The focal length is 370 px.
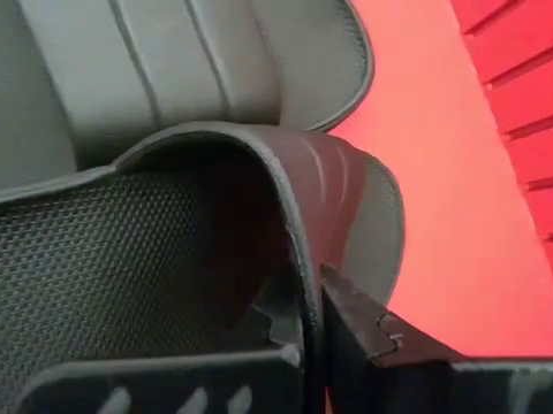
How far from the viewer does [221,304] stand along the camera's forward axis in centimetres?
13.1

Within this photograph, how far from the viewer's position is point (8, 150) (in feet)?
0.378

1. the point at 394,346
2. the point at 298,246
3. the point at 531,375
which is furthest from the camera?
the point at 298,246

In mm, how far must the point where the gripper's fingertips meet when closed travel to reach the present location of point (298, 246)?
31

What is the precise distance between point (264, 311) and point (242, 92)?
67 mm

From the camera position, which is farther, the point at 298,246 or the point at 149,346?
the point at 149,346

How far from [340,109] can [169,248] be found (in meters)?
0.097

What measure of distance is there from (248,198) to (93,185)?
49 mm

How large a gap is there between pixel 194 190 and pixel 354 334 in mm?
76

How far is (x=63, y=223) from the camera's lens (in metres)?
0.108

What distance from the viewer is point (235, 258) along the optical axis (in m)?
0.132

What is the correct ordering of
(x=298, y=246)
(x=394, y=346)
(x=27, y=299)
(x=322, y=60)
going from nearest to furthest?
(x=394, y=346) < (x=298, y=246) < (x=27, y=299) < (x=322, y=60)

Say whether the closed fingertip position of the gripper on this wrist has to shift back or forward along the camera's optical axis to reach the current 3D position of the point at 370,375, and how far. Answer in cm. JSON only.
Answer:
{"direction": "back", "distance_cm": 5.1}

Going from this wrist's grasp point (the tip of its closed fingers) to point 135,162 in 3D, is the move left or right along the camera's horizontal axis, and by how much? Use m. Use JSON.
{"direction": "left", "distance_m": 0.050}

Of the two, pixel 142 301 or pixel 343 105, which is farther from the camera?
pixel 343 105

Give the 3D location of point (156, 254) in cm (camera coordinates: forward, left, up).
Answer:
(12.0, 3.9, -1.5)

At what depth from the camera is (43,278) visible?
106mm

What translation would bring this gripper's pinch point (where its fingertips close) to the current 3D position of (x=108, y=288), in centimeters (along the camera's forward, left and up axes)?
(0.4, 6.1, -0.5)

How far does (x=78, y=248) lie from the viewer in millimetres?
109

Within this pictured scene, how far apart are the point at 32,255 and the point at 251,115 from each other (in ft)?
0.247

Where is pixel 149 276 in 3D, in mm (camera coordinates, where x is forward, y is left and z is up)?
(119, 41, -22)

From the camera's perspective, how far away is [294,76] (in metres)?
0.162

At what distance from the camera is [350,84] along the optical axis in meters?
0.170

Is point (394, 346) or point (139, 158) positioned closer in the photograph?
point (394, 346)

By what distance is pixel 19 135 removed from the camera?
0.382 feet

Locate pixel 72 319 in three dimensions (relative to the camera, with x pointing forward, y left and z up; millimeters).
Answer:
(108, 60, -33)
